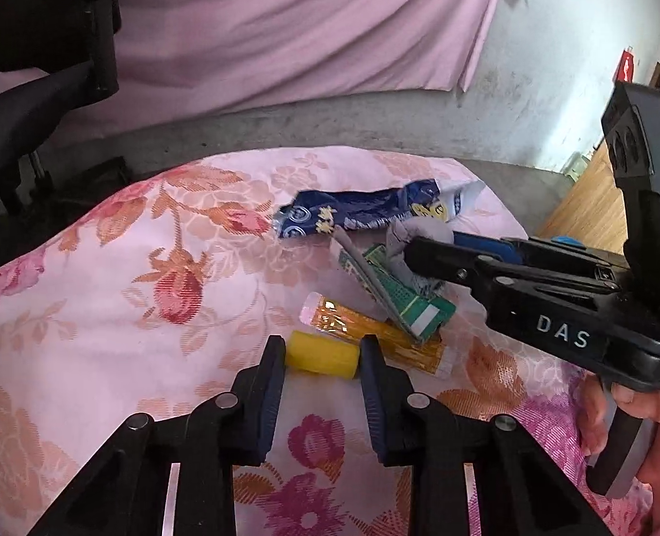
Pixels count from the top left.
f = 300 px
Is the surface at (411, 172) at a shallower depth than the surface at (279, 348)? no
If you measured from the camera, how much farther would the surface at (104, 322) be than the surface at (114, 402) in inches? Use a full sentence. The additional distance from the camera to the surface at (104, 322), beyond the surface at (114, 402), is 0.8 in.
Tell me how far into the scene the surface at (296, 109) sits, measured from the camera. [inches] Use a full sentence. The depth at the surface at (296, 109) is 36.9 in.
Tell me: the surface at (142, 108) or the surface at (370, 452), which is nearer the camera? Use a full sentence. Of the surface at (142, 108) and the surface at (370, 452), the one in front from the camera's view is the surface at (370, 452).
